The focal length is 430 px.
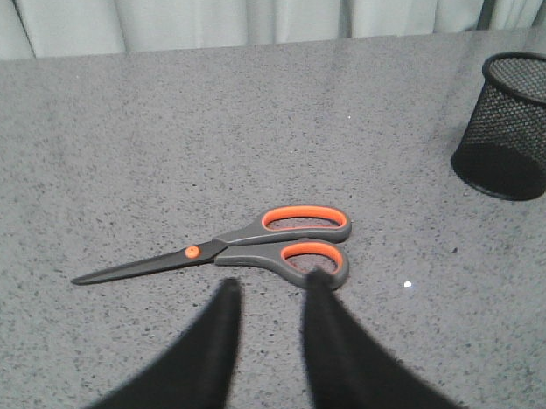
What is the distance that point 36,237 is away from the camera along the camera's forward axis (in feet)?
1.05

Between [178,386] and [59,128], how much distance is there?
0.41 m

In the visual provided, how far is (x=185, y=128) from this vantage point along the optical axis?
0.43m

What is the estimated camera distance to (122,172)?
37.7 cm

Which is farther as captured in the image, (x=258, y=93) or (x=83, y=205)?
(x=258, y=93)

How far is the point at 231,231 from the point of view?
0.34m

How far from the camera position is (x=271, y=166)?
1.288 feet

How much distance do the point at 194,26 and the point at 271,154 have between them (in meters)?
0.25

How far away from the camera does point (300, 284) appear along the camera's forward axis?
0.30m

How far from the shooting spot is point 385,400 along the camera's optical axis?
0.213 feet

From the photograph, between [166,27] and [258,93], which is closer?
[258,93]

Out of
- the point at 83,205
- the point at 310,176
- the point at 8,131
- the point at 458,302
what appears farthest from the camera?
the point at 8,131

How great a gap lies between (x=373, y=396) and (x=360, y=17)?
2.049 ft

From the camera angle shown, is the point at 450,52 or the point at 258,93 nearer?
the point at 258,93

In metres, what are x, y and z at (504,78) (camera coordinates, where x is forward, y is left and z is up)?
(0.372, -0.200, 0.110)

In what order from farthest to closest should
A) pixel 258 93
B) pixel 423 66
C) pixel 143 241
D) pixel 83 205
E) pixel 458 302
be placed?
pixel 423 66
pixel 258 93
pixel 83 205
pixel 143 241
pixel 458 302

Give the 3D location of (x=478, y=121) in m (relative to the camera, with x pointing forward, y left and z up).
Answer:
(0.359, -0.171, 0.070)

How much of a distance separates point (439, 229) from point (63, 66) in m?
0.45

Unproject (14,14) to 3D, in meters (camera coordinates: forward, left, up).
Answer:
(0.482, 0.291, 0.214)

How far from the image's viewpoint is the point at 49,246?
316 mm

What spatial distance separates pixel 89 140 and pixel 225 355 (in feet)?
1.25

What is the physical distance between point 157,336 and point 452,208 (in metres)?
0.25

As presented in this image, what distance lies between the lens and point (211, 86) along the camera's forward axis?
49.3 cm
